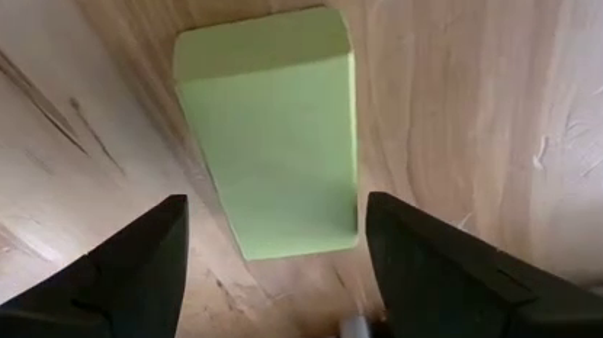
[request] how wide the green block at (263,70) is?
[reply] 28 millimeters
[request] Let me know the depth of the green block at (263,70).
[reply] 76 millimeters
